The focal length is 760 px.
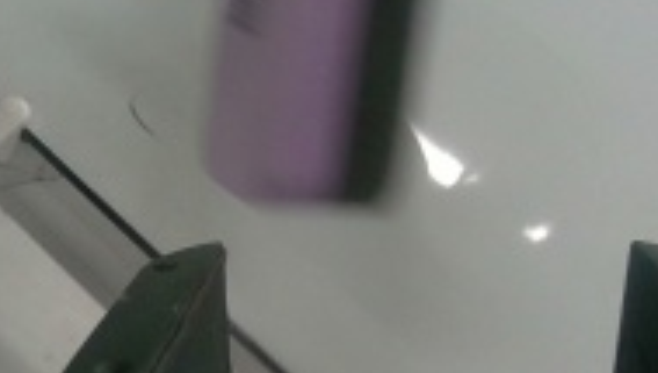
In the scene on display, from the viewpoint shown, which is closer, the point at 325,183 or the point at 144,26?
the point at 325,183

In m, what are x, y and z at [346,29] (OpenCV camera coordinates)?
(0.003, -0.028, 0.138)

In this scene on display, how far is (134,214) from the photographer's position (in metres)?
0.252

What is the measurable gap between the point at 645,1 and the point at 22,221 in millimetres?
228

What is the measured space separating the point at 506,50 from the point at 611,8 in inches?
1.51

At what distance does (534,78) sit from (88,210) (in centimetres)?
16.4

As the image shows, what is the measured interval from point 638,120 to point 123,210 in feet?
0.563

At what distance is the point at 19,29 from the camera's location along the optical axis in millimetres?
279

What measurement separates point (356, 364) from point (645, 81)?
13.3cm

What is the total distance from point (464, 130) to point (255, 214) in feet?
0.243

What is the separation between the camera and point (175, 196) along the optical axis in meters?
0.253

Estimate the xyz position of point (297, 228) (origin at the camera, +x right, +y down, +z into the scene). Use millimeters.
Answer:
(-10, 14, 246)

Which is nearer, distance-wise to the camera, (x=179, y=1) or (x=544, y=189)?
(x=544, y=189)

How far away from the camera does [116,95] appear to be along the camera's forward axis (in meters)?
0.267

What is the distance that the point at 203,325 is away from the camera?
0.086 meters

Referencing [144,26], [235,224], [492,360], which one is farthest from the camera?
[144,26]

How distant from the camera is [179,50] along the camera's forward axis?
10.69 inches

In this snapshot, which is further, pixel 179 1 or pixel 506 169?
pixel 179 1

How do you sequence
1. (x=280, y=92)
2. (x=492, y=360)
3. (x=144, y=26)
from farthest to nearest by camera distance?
(x=144, y=26)
(x=492, y=360)
(x=280, y=92)

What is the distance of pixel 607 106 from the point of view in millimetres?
249

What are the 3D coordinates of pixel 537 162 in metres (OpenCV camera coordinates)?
(0.068, -0.008, 0.245)

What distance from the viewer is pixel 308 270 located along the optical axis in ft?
0.790

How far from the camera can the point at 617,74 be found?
0.252 meters
